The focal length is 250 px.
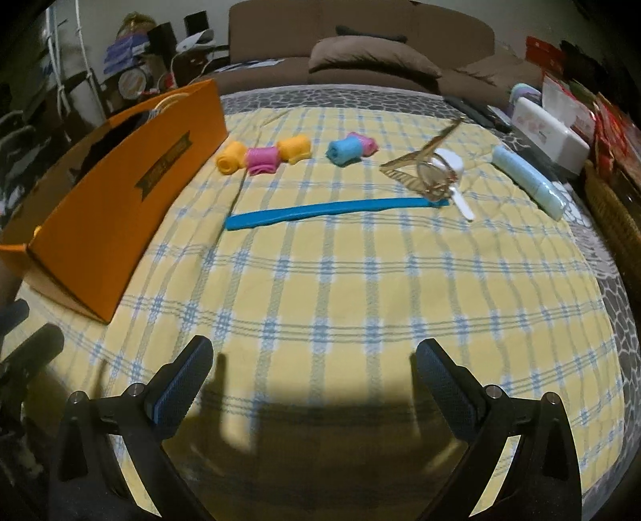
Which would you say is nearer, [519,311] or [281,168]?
[519,311]

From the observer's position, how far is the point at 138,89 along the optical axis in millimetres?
950

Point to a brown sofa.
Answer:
(360, 24)

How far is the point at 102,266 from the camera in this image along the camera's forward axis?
12.3cm

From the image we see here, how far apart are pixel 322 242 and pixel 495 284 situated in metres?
0.13

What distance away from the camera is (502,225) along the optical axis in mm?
176

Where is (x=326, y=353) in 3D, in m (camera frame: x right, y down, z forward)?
(0.006, 0.046, 0.125)

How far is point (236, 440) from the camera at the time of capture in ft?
0.32

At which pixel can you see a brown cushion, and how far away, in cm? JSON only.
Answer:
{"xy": [372, 60], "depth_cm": 66.8}

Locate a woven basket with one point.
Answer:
(617, 209)

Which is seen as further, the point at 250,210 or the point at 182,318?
the point at 250,210

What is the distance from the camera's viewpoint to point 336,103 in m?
0.38

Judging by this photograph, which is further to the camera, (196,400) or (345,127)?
(345,127)

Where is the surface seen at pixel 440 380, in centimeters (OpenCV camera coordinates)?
(4.8, 4.4, 7.9)

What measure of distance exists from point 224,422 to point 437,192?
23.2cm

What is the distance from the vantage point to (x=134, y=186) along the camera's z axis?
5.73 inches

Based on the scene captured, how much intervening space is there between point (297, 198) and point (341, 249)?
2.61 inches

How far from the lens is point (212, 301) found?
0.14 meters

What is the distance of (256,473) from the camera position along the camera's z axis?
0.09 m

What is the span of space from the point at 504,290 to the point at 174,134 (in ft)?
1.00
